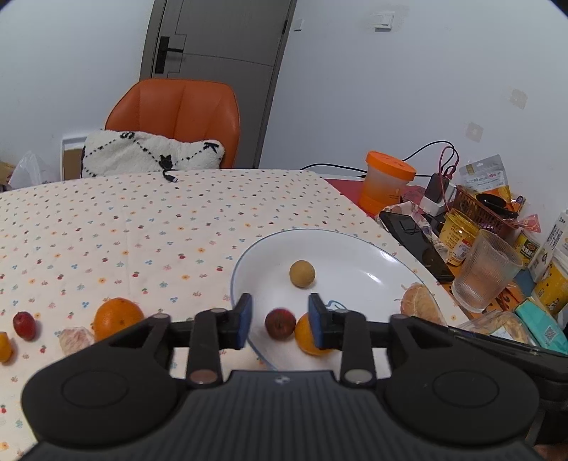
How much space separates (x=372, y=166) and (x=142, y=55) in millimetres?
1476

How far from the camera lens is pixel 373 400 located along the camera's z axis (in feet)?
0.16

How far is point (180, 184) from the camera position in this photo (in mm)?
420

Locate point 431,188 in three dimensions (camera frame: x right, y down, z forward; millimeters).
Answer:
(372, -123, 580)

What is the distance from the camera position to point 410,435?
1.48 inches

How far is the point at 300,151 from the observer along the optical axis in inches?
57.56

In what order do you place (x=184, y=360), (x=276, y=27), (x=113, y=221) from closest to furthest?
(x=184, y=360)
(x=113, y=221)
(x=276, y=27)

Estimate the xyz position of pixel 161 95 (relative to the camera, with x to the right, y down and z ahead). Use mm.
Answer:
(-419, -491, 753)

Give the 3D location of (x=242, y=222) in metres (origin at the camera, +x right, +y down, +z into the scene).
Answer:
(-0.054, -0.020, 0.361)

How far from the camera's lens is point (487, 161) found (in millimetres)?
561

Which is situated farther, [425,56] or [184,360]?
[425,56]

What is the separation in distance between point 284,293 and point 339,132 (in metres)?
1.11

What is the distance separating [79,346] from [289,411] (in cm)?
18.4

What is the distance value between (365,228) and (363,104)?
2.795ft

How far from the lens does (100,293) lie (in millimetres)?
205

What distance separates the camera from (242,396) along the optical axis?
2.05 inches

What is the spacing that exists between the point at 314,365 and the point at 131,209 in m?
0.31

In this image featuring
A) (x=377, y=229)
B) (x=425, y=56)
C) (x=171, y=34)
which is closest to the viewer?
(x=377, y=229)

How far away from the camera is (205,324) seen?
0.294 ft

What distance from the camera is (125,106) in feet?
2.29

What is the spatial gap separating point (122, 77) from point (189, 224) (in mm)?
1444

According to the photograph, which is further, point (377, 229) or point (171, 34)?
point (171, 34)

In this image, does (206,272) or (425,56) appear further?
(425,56)
